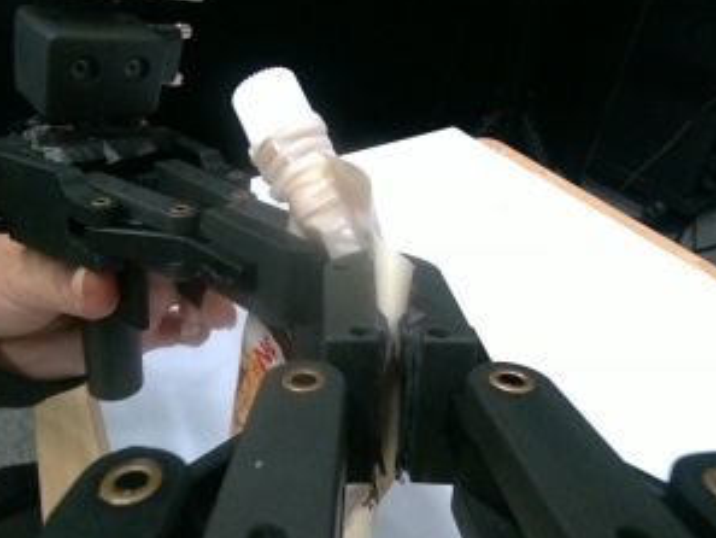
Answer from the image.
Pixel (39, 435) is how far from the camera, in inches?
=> About 13.5 in.
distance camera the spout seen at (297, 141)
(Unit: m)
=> About 0.125 m.
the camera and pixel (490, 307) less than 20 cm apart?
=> No.
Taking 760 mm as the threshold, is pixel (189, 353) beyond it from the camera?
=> No.
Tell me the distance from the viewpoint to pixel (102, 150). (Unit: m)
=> About 0.173 m.
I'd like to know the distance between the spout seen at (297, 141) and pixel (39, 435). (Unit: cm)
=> About 33.1 cm.
